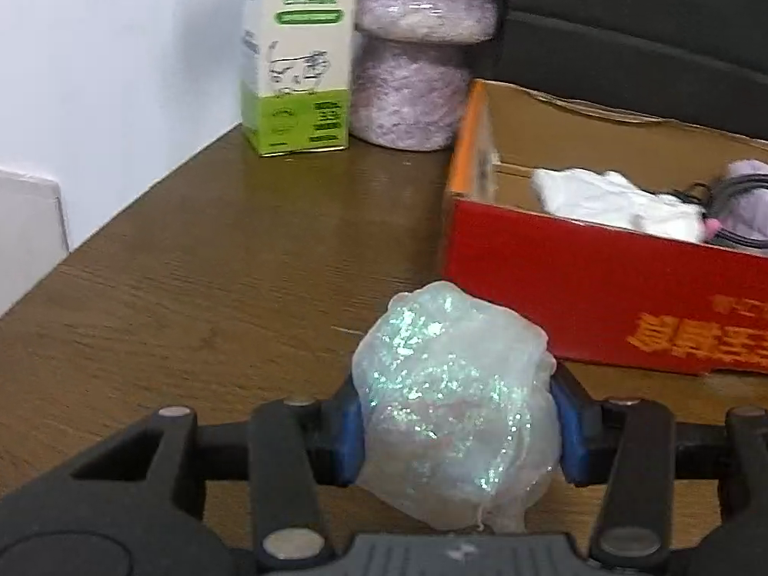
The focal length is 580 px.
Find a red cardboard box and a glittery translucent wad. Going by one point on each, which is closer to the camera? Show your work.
Red cardboard box: at (613, 297), depth ≈ 23.4 cm
Glittery translucent wad: at (451, 373), depth ≈ 11.9 cm
Comparison: 11.9 < 23.4
Closer to the camera: glittery translucent wad
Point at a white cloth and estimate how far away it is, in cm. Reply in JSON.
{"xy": [583, 196], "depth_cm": 29.2}
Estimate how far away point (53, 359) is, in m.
0.197
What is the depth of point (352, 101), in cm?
46.9
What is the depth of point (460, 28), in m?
0.412
